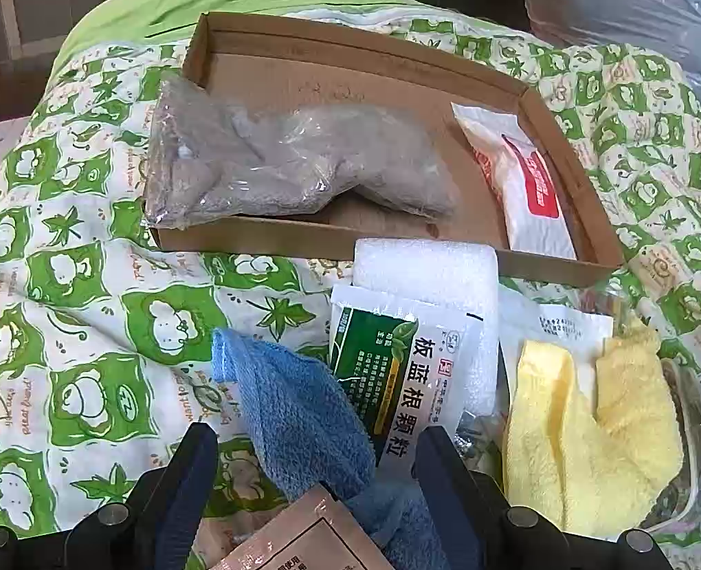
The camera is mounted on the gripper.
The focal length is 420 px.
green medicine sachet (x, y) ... (396, 365)
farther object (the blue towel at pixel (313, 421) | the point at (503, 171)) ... The point at (503, 171)
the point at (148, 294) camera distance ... 16.8 cm
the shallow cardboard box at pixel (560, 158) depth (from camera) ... 31.8 cm
